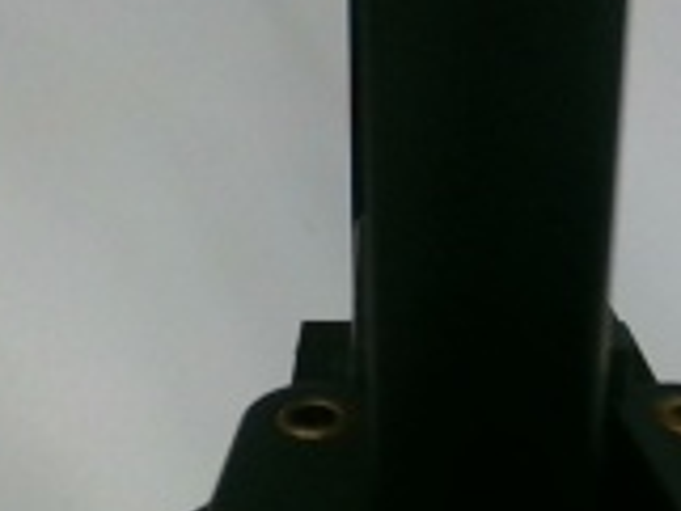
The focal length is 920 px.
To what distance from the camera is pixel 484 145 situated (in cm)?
4.8

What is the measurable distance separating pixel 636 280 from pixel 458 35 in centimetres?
22.5

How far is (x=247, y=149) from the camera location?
0.877ft

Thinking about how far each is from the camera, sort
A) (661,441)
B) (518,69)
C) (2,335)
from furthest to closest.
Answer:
(2,335) > (661,441) > (518,69)

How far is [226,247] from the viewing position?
0.795ft

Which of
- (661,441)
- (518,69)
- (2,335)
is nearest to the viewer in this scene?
(518,69)

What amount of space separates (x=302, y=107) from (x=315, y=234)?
52 mm

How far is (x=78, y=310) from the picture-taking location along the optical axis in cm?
22.4

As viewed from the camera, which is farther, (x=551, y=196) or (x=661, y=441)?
(x=661, y=441)

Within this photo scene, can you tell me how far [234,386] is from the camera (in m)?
0.22

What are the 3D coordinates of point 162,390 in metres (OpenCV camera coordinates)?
(-0.040, 0.031, 0.213)

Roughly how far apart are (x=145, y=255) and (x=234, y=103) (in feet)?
0.21

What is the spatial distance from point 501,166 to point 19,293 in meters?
0.20

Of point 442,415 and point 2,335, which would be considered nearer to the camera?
point 442,415

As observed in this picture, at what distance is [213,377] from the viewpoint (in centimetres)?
21.7

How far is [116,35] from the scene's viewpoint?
0.952ft

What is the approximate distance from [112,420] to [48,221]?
61mm

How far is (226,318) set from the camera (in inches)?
8.98

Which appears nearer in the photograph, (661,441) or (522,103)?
(522,103)

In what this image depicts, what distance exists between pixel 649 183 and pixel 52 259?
0.581 feet

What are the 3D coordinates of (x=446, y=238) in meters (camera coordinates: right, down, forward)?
(0.006, -0.001, 0.050)

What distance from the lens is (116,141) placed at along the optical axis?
261 mm

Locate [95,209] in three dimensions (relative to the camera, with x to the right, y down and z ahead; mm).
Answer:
(-64, -12, 244)
